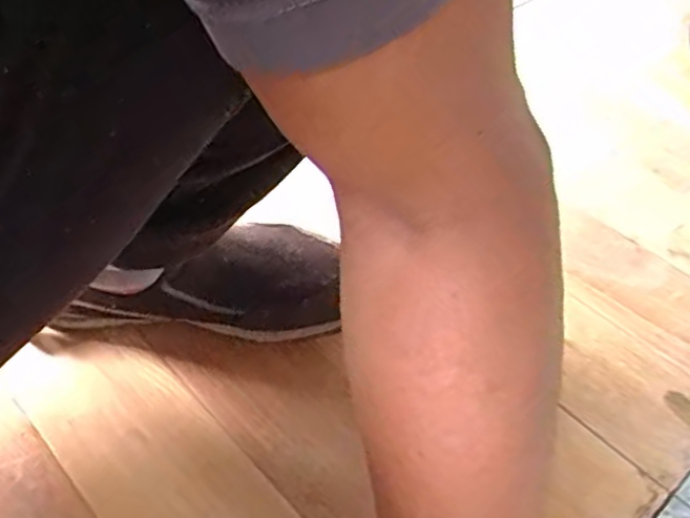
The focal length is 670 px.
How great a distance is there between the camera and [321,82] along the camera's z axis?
0.18m

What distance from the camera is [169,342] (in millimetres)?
524

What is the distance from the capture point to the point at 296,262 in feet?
1.71

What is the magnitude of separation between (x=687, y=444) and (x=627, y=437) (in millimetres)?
43

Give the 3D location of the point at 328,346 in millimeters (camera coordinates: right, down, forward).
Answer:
(-13, 66, 509)

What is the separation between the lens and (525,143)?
22.1 cm

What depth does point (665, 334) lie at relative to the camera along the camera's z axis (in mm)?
580

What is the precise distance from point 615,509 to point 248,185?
0.33m

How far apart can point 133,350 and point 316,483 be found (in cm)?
17.8

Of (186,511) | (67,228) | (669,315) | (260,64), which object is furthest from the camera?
(669,315)

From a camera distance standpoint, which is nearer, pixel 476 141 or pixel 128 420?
pixel 476 141

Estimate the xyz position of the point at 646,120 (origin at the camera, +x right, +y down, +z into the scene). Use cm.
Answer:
(36.1, -16.6, 82.3)

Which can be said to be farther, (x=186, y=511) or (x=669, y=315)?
(x=669, y=315)

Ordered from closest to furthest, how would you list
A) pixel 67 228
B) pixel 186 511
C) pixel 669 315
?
pixel 67 228 → pixel 186 511 → pixel 669 315

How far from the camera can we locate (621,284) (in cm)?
61.0

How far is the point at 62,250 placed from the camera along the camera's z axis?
28.0cm

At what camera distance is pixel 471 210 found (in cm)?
21.9

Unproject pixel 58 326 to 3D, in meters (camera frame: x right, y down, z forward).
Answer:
(-0.224, 0.052, 0.519)

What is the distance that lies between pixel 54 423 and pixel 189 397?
3.76 inches

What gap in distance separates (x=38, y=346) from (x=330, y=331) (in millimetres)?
226

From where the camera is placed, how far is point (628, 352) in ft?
1.83

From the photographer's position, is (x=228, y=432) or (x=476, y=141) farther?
(x=228, y=432)

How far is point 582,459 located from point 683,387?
0.11m
